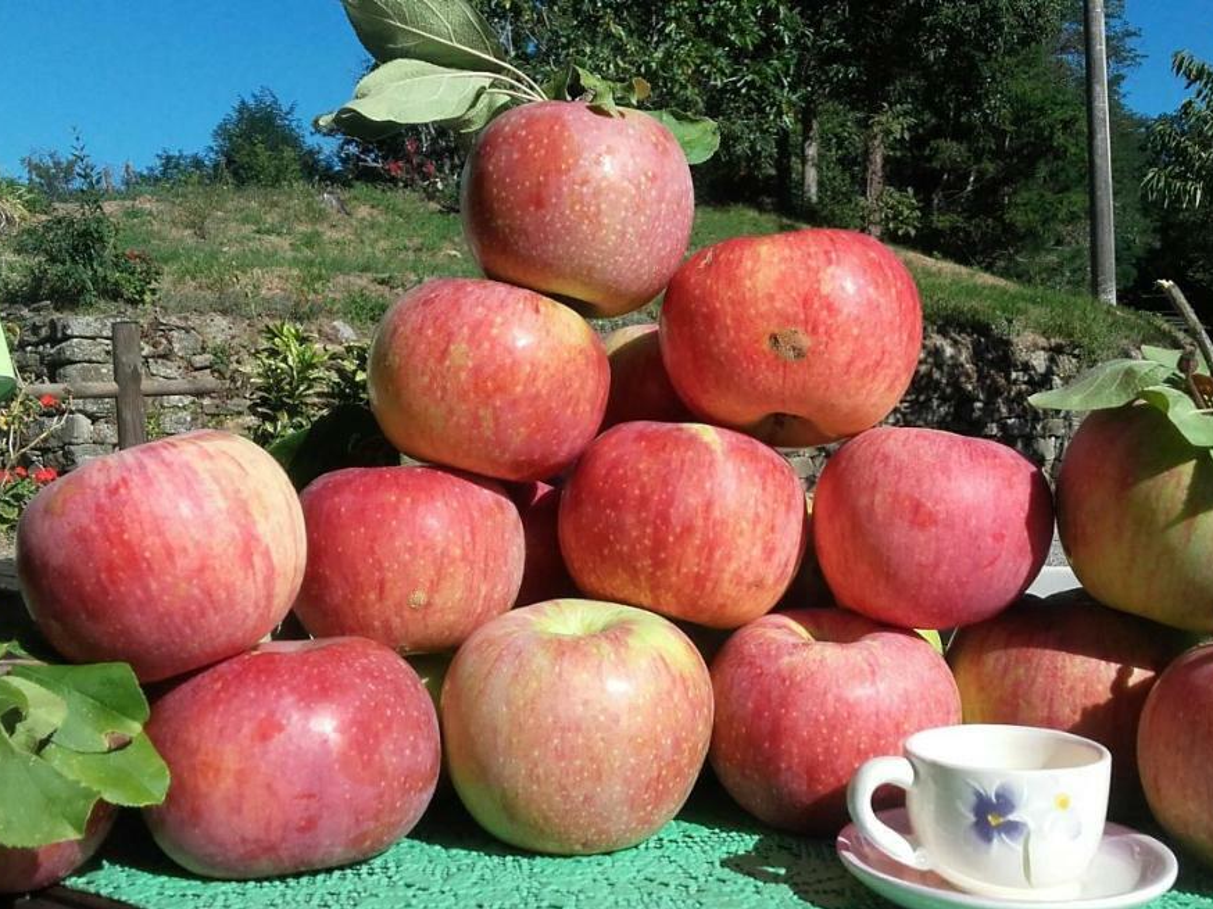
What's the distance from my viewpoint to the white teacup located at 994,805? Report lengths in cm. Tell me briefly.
The distance from the camera to the white teacup located at 994,805 is 50.2 centimeters.
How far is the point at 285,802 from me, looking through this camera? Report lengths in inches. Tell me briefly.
From the lens, the point at 285,802 is about 21.5 inches away.
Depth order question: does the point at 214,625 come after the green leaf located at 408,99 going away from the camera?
No.
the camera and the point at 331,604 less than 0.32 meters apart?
No.
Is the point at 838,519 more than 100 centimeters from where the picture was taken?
No.
